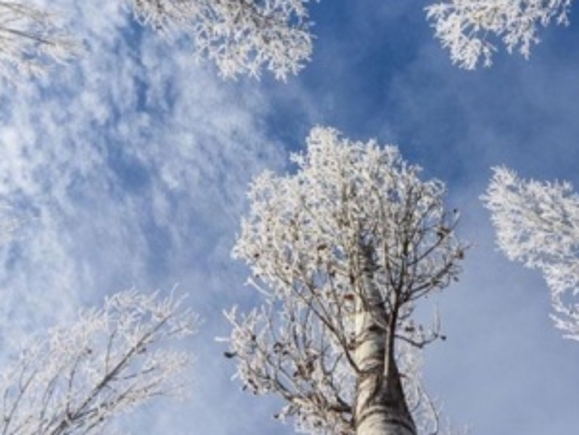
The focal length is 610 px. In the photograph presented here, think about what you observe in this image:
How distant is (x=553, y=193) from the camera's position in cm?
1008

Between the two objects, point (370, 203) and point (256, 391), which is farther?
point (370, 203)

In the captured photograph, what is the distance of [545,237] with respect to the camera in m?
9.75

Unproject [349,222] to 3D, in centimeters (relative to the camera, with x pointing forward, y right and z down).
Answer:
(603, 61, 5)

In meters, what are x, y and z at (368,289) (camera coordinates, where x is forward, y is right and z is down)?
(5.49, 0.72, 0.64)

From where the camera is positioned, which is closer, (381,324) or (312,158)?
(381,324)

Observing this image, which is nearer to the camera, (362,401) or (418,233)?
(362,401)

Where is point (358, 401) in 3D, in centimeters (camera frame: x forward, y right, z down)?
(432, 50, 125)

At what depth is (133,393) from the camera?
33.2 feet

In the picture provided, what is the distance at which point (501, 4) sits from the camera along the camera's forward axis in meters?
5.64

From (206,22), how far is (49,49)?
6.22 ft

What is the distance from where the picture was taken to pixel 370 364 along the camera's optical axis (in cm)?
465

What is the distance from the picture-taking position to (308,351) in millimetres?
5124

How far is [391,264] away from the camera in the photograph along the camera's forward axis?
5181 mm

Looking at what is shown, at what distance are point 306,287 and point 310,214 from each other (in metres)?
1.22

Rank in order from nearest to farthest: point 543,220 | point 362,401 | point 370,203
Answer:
point 362,401
point 370,203
point 543,220

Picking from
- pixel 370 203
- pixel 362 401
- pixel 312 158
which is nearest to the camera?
pixel 362 401

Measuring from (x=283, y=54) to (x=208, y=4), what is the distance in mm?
734

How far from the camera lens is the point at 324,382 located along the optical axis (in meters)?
5.03

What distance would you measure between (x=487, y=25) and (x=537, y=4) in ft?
1.77

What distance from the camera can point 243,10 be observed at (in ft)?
15.1

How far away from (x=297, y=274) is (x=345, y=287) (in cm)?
46

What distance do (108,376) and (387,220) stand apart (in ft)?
19.9
